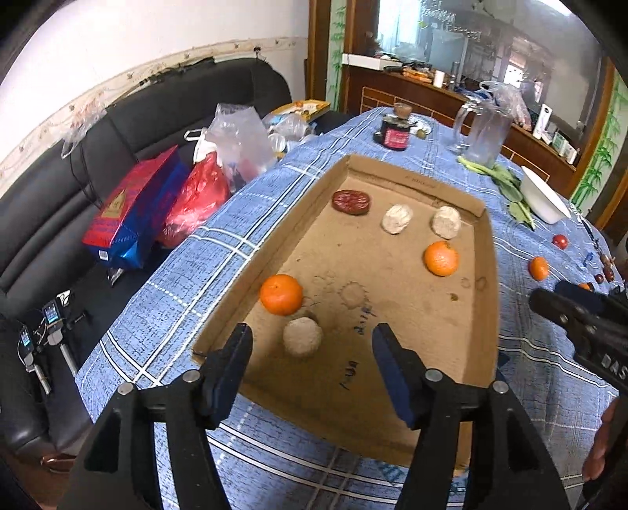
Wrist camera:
To get to the shallow cardboard tray at (489, 274) in this view, which way must the dark red fruit at (351, 202) slide, left or right?

right

To put the dark jar at the shallow cardboard tray at (489, 274), which way in the frame must it move? Answer with up or down.

down

what move in the camera's directions, left/right, up/down and forward/back, gets the dark jar at (397, 133) to where the dark red fruit at (351, 202) is? Use m. Use signs: + is right and down and forward.

-0.108, 0.166, -0.112

To get the dark jar over to the shallow cardboard tray at (489, 274), would it have to move closer to the camera or farther from the camera?

closer

Is the dark red fruit at (351, 202) too wide to go between the gripper's fingers at their full opening of 0.01 metres? Yes or no?

Yes.

